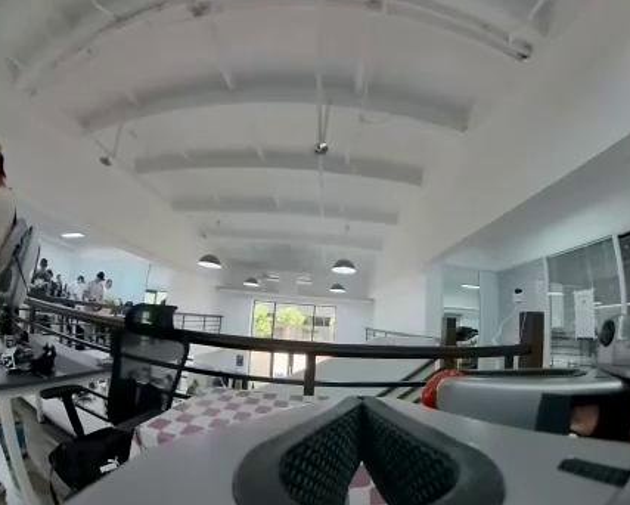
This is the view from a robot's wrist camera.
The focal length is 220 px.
1. Identify whichever of pixel (348, 325) and pixel (253, 210) lies farther from the camera.
Pixel (348, 325) is the more distant one.
2. Which one's further back, pixel (322, 236) or pixel (273, 154)?
I think pixel (322, 236).
3. Looking at this photo, what's the depth of pixel (185, 176)?
461 cm or so.
4. Estimate depth: pixel (338, 117).
298 cm, roughly.
5. What's the camera's distance to pixel (378, 369)?
232 cm or so.
6. what is distance between pixel (253, 210) and pixel (273, 154)
My estimate is 183 cm.
